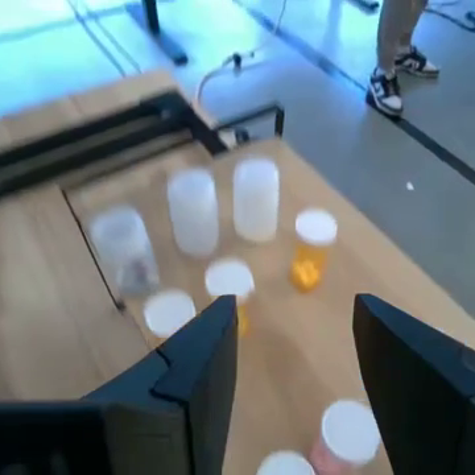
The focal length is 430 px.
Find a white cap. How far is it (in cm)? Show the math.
Pixel: (169, 305)
Endpoints: (148, 326), (187, 294)
Span in the image = √((187 - 148)² + (326 - 294)²) = 50 px
True span ≈ 2.6 cm
Depth = focal length · true span / span in the image = 430 · 2.6 / 50 = 22.4 cm
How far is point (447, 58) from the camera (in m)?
2.415
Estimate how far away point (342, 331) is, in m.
0.286
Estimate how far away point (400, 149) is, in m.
1.924
